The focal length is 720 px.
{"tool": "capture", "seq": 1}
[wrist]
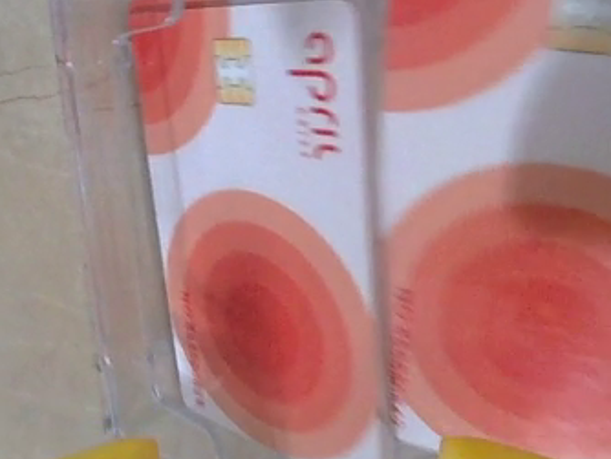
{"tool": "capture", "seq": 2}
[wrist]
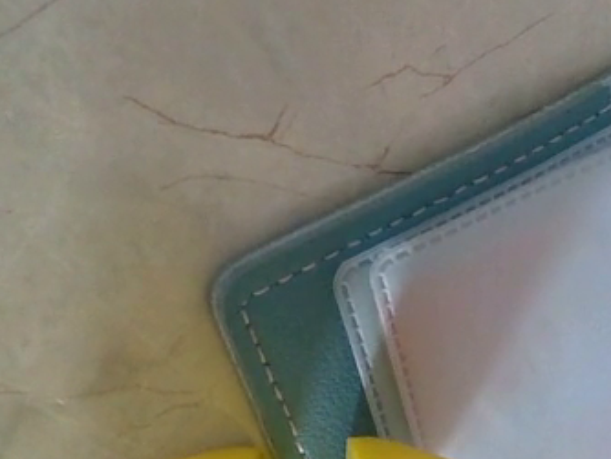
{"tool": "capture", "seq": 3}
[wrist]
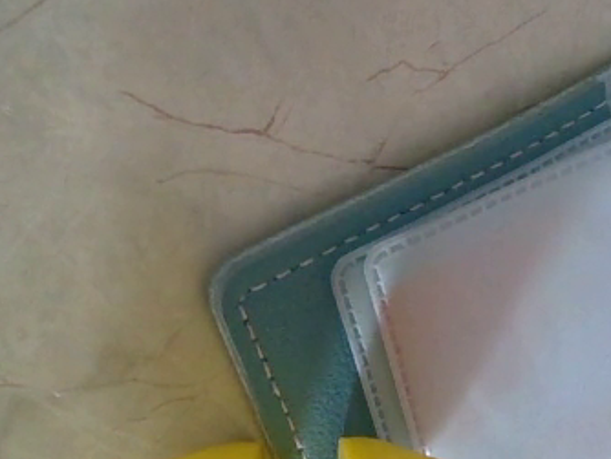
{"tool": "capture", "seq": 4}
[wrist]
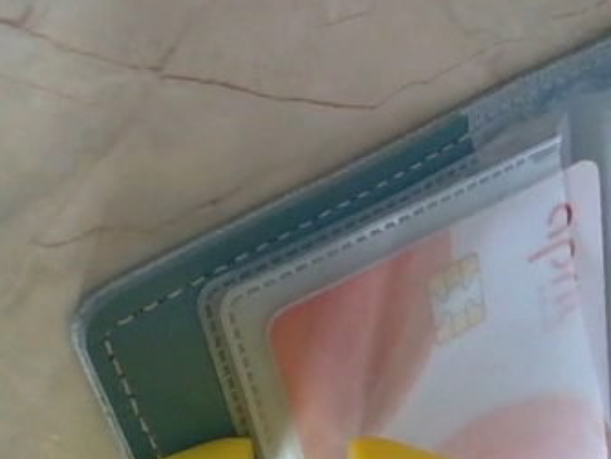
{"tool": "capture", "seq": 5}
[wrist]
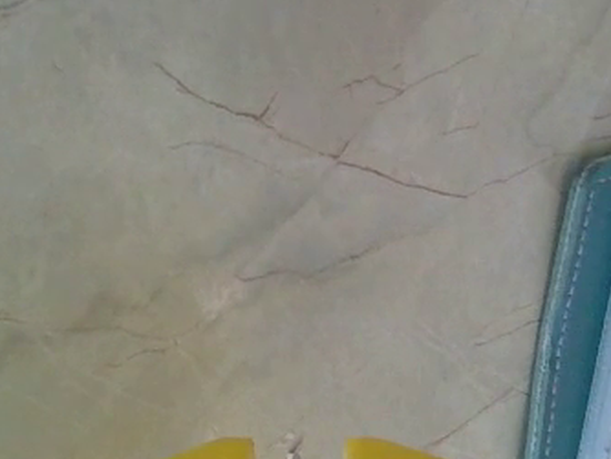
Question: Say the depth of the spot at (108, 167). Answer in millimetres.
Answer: 82 millimetres

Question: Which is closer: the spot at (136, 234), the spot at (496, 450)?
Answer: the spot at (136, 234)

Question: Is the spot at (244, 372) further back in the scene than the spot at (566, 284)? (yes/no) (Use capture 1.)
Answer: yes

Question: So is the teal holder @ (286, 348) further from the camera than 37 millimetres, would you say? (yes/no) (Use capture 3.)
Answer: yes

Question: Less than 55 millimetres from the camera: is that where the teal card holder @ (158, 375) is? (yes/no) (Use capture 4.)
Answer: no

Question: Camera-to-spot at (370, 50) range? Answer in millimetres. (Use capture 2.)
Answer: 82 millimetres

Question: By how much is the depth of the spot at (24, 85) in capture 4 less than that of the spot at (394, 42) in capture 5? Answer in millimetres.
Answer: 34 millimetres

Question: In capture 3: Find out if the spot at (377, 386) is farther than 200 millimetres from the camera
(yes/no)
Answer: no

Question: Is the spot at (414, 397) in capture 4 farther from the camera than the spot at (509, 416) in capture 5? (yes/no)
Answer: no

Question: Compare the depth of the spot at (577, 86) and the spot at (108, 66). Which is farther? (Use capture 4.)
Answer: the spot at (577, 86)

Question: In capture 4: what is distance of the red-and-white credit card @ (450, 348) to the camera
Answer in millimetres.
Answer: 107 millimetres

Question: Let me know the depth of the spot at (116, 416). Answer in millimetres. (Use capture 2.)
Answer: 81 millimetres

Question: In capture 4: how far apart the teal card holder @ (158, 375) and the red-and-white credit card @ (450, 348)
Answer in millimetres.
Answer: 45 millimetres

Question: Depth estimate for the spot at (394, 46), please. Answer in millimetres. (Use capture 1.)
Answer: 107 millimetres

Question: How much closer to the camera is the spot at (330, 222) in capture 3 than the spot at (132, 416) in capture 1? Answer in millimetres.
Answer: 71 millimetres

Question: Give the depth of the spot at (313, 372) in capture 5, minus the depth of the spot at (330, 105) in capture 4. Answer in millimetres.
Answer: 23 millimetres

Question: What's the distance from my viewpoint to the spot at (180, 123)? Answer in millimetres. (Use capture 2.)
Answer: 74 millimetres

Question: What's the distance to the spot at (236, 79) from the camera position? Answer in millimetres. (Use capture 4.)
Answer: 81 millimetres

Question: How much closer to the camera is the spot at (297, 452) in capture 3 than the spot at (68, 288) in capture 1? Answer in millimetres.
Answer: 47 millimetres

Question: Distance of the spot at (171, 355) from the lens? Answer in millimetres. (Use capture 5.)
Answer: 95 millimetres

